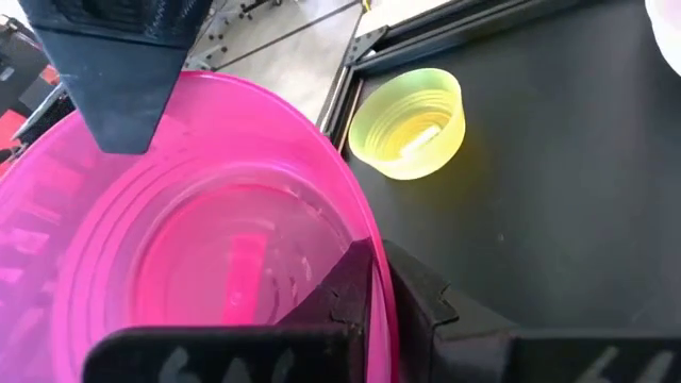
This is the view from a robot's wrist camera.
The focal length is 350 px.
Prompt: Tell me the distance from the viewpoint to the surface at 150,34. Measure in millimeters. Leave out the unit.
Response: 83

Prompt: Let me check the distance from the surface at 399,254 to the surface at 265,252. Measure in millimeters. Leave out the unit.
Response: 79

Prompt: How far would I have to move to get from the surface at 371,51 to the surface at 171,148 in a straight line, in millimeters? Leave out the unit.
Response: 420

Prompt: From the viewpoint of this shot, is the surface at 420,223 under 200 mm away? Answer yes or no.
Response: no

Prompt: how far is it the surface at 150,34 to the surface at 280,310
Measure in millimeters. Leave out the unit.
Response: 111

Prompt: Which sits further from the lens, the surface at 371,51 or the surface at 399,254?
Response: surface at 371,51

